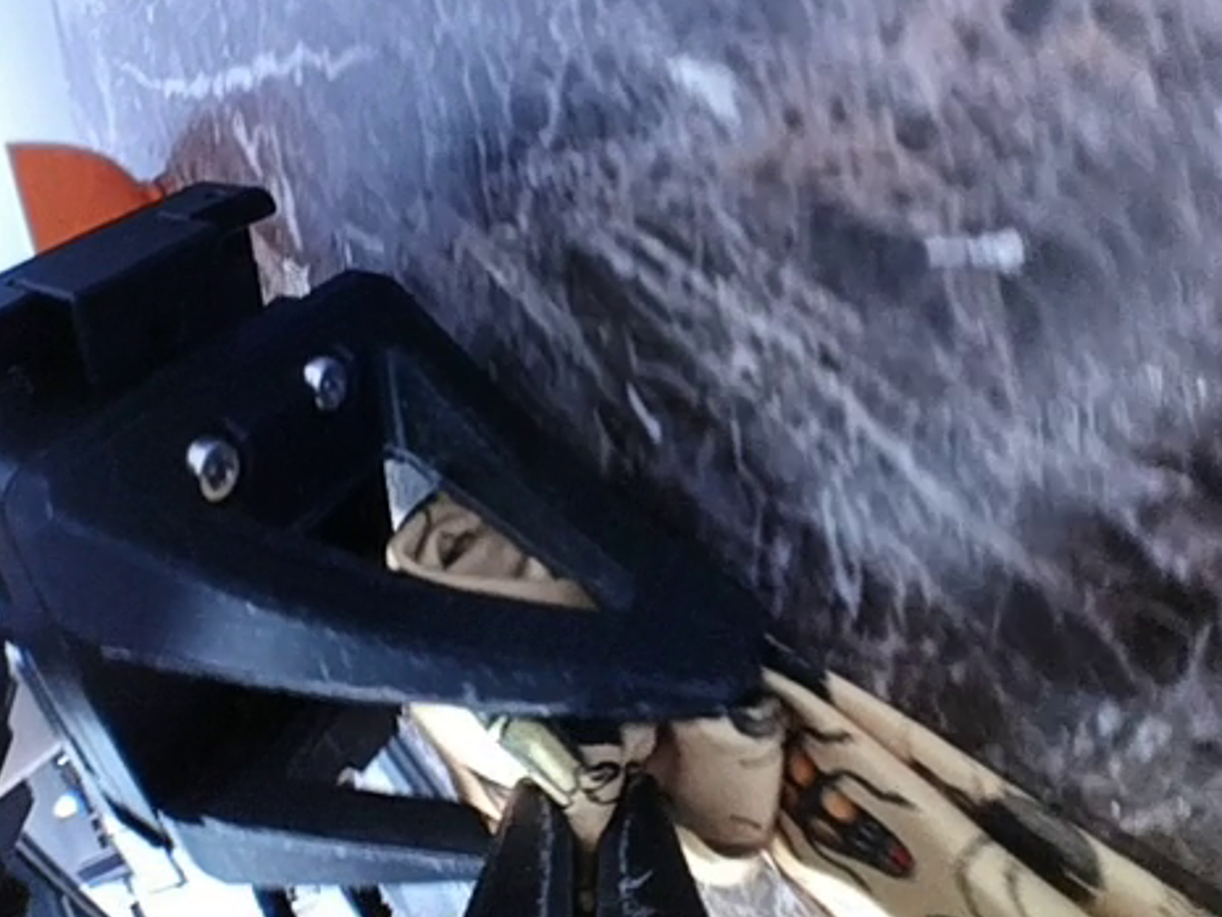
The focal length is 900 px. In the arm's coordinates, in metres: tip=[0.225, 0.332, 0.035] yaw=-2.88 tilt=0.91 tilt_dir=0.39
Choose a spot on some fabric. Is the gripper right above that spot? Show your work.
Fabric: at (947, 873)
Going straight down, the gripper lands at: (745, 699)
Offset right in the picture ≈ 0.035 m
Offset up in the picture ≈ 0.013 m (measured parallel to the ground, though from here the point appears below the landing spot)
Picture right, in the arm's axes = (cos(yaw), sin(yaw)) = (cos(-2.88), sin(-2.88)) = (-0.966, -0.259)
Picture up, in the arm's axes = (-sin(yaw), cos(yaw)) = (0.259, -0.966)
Move = offset right × picture right + offset up × picture up = 0.035 × (-0.966, -0.259) + 0.013 × (0.259, -0.966) = (-0.030, -0.022) m
Goal = tip + move = (0.225, 0.332) + (-0.030, -0.022) = (0.195, 0.310) m
Distance to move = √((-0.030)² + (-0.022)²) = 0.037 m
Lined up (within 0.02 m)? 0.037 ≥ 0.02, so no
